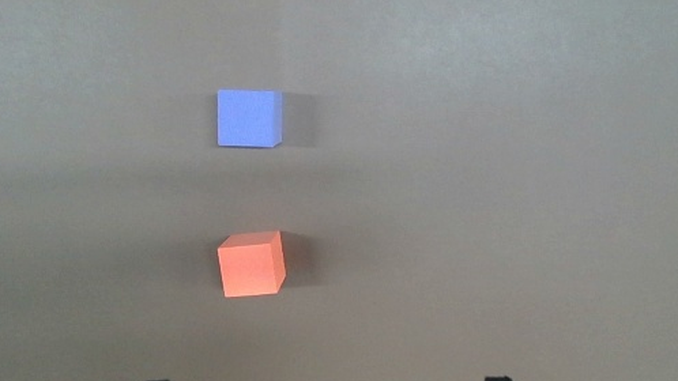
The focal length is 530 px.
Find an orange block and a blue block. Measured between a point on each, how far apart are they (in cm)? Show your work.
Orange block: at (249, 257), depth ≈ 60.1 cm
Blue block: at (249, 114), depth ≈ 56.9 cm
Difference across the image ≈ 15.8 cm
Depth difference = 60.1 - 56.9 = 3.2 cm
Total distance = √(difference across the image² + depth difference²) = √(15.8² + 3.2²) = 16.1 cm
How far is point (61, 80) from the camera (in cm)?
62.8
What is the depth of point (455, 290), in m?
0.666
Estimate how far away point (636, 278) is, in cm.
65.3
